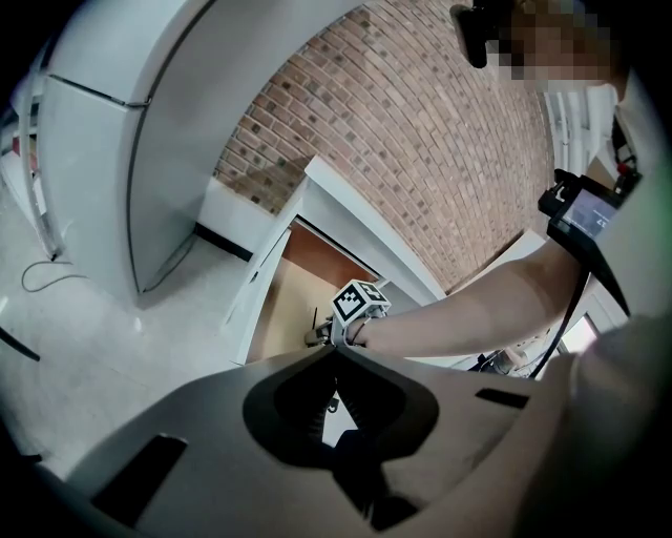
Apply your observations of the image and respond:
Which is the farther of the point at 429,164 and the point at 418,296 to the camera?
the point at 429,164

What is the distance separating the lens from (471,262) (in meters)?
1.285

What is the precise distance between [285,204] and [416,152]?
753 mm

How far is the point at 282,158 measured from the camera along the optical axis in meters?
0.641

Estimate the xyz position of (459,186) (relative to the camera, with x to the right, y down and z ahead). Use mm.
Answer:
(795, -532, 795)

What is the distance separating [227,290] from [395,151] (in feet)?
3.682

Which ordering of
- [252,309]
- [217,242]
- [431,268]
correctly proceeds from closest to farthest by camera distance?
[252,309], [217,242], [431,268]

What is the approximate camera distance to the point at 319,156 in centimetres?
65.8

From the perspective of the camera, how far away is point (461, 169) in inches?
28.47

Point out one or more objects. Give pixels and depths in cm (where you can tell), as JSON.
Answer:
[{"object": "tall white cabinet", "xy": [117, 159]}, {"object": "drawer", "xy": [275, 316], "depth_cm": 32.8}, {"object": "brick wall", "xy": [420, 137], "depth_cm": 61.3}]

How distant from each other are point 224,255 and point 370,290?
35.64 inches

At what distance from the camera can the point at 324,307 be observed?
43.8 centimetres

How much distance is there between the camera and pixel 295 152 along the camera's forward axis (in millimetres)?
634

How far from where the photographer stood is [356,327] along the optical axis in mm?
261

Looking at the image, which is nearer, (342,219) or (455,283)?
(342,219)

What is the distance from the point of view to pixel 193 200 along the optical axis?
1.837 ft

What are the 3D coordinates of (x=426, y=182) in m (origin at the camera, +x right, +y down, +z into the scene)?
(0.532, -0.508, 0.780)

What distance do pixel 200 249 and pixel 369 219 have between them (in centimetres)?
94.1
